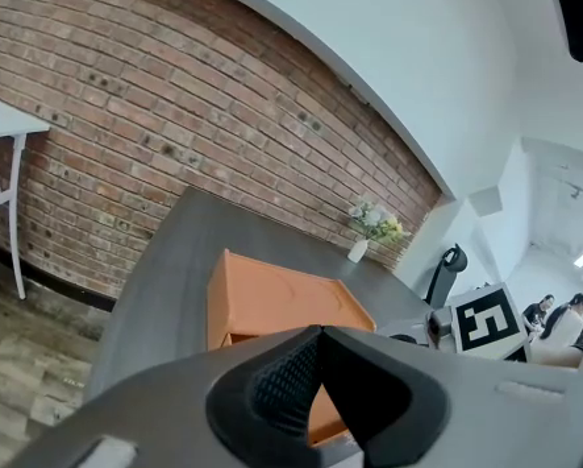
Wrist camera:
point (405, 365) depth: 6 centimetres.
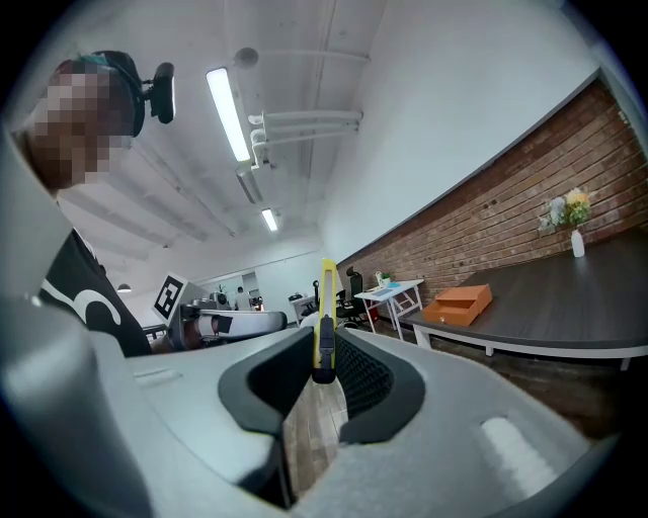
point (215, 222) depth: 346 centimetres.
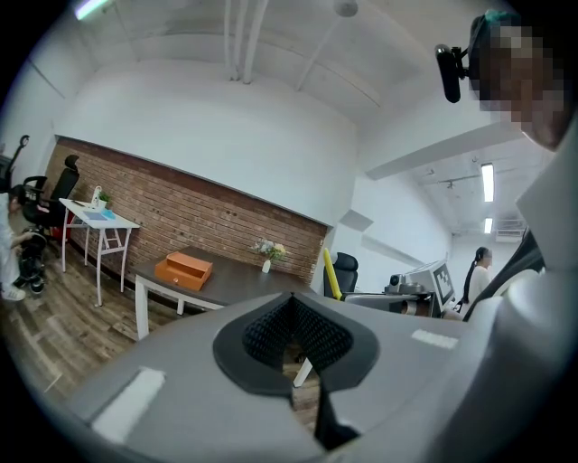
point (275, 197) depth: 130 centimetres.
